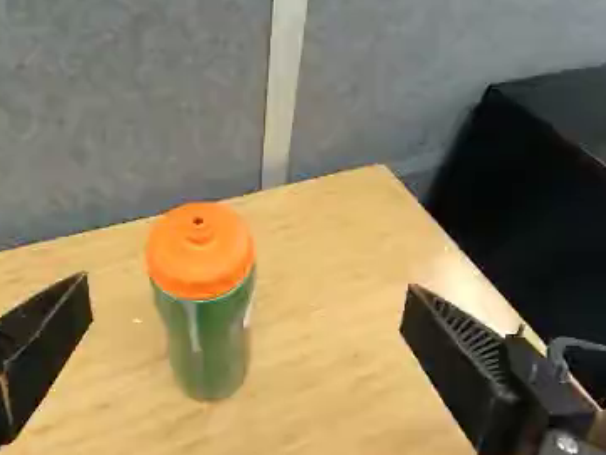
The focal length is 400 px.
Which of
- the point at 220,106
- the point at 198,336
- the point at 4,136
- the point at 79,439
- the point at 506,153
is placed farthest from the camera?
the point at 506,153

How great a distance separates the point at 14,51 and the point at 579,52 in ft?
2.679

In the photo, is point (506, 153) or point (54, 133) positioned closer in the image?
point (54, 133)

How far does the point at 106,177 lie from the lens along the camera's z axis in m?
0.465

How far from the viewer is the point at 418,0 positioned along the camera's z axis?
1.600ft

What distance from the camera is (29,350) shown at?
0.406 ft

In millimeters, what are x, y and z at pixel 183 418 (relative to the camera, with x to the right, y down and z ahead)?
(-109, 173, 364)

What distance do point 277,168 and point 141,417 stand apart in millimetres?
364

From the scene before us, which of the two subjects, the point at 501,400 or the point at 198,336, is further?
the point at 198,336

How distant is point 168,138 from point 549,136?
498 mm

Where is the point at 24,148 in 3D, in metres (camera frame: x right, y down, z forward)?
(-0.301, -0.085, 0.390)

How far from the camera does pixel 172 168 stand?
1.644 feet

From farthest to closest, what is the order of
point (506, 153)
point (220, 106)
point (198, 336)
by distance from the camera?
point (506, 153)
point (220, 106)
point (198, 336)

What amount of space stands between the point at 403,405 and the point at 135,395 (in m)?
0.252

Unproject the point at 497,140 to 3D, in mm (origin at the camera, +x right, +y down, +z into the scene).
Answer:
(291, -135, 649)

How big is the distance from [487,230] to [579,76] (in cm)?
27.9

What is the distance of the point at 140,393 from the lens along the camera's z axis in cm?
37.1

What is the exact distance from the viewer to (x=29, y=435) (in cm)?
33.2

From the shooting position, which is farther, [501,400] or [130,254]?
[130,254]

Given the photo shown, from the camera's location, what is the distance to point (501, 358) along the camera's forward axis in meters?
0.142

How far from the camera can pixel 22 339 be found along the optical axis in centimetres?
12.3

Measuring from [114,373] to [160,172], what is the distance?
0.245 m

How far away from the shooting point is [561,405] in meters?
0.120
